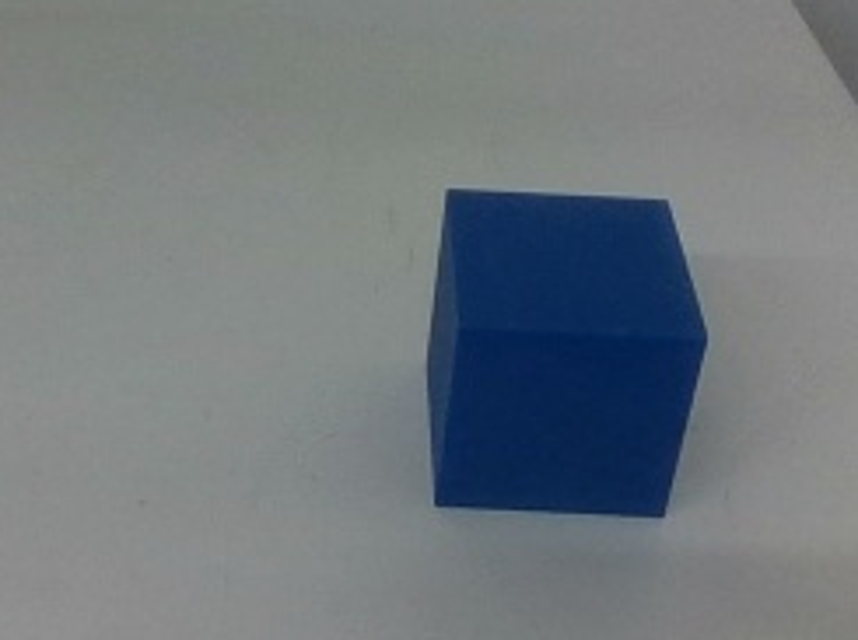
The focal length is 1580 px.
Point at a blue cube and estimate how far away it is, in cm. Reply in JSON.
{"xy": [565, 333], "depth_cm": 30.4}
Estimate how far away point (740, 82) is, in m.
0.503
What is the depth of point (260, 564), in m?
0.318
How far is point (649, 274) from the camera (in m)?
0.321
